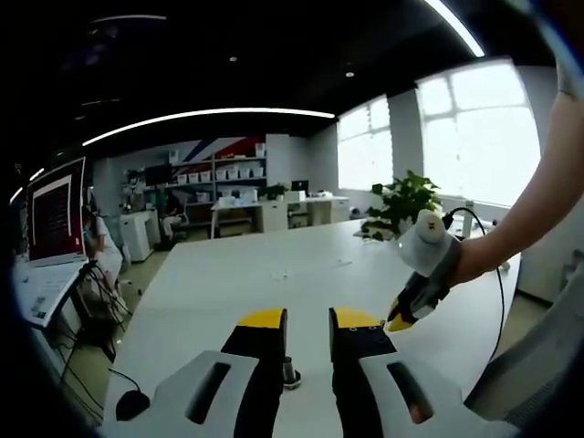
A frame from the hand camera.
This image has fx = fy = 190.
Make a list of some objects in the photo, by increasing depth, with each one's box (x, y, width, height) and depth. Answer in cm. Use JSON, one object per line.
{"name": "white desk", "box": [113, 221, 388, 217], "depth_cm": 45.4}
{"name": "green potted plant", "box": [361, 171, 80, 70], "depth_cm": 91.3}
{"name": "white cabinet", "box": [258, 202, 29, 31], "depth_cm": 315.8}
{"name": "computer monitor", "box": [144, 164, 28, 22], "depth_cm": 323.1}
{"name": "white cabinet", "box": [330, 200, 19, 24], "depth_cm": 329.5}
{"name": "white desk", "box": [211, 196, 138, 43], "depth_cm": 350.2}
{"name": "green potted plant", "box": [258, 183, 30, 18], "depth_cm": 358.4}
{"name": "computer monitor", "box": [291, 180, 17, 14], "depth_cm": 401.6}
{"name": "white storage bin", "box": [200, 171, 11, 11], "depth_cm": 506.5}
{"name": "white storage bin", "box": [196, 193, 14, 10], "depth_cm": 511.1}
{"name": "white storage bin", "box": [227, 169, 12, 11], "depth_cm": 531.3}
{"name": "white storage bin", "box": [239, 168, 12, 11], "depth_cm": 544.5}
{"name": "white storage bin", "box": [255, 143, 11, 15], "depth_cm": 546.1}
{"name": "white storage bin", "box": [252, 167, 12, 11], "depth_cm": 553.6}

